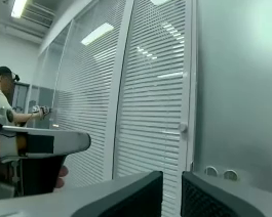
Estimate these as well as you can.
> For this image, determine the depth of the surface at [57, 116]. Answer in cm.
Roughly 147.1 cm from the viewpoint.
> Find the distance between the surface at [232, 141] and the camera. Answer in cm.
The camera is 38.1 cm from the surface at [232, 141].
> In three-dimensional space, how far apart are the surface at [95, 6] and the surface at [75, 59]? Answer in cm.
I get 51.9 cm.
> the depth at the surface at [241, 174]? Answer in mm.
350 mm or so.
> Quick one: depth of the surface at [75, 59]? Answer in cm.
Maybe 132.1 cm.
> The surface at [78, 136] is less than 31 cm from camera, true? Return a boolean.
true
